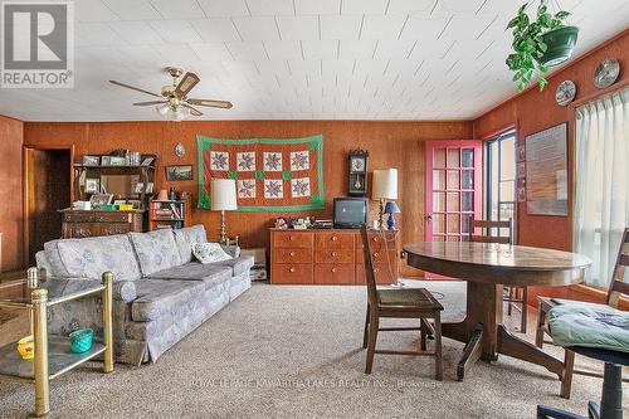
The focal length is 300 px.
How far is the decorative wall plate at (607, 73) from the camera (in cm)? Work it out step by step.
Opposite edges: (606, 59), (606, 87)
Real span ≈ 23.5 cm
Span in the image = 87 − 59 = 28 px
Distance from the camera = focal length × real span / span in the image = 300 × 23.5 / 28 = 251.8 cm
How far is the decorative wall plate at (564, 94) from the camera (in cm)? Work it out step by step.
Opposite edges: (565, 80), (565, 106)
Real span ≈ 25.2 cm
Span in the image = 106 − 80 = 26 px
Distance from the camera = focal length × real span / span in the image = 300 × 25.2 / 26 = 290.8 cm
